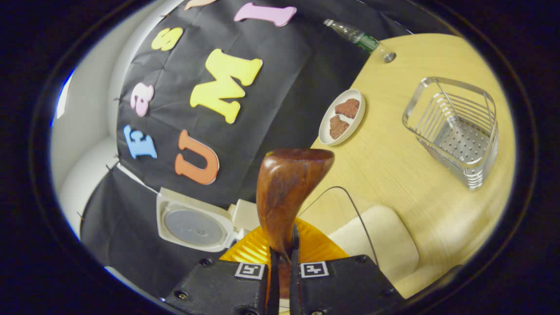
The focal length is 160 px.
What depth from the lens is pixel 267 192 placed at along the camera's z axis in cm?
7.6

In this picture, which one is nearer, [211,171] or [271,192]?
[271,192]

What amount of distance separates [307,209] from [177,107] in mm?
809

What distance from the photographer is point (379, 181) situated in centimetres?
23.9

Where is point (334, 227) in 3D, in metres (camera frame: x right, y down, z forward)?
(0.114, 0.167, 0.285)

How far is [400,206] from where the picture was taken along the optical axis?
171mm

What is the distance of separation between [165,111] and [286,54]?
27.65 inches

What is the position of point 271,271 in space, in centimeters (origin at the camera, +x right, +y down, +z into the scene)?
(-0.5, 7.4, 6.6)

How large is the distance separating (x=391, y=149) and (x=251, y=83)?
606 mm

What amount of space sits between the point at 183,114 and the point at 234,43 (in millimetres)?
479

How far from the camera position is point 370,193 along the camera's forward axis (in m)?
0.25

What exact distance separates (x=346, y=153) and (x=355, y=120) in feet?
0.34

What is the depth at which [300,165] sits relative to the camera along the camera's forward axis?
0.230 feet

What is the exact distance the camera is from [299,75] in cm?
57.0

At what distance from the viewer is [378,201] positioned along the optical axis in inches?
8.69

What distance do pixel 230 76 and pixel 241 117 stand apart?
229 mm

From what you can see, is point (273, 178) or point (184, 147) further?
point (184, 147)

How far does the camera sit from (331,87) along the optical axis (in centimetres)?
58.7

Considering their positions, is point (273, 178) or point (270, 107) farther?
point (270, 107)

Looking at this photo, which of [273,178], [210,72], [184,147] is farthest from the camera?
[184,147]

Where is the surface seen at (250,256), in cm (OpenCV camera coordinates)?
(-2.0, 7.3, 8.1)

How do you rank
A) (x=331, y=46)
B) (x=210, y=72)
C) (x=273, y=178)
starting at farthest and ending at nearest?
(x=210, y=72)
(x=331, y=46)
(x=273, y=178)

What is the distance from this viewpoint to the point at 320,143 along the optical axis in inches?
22.05
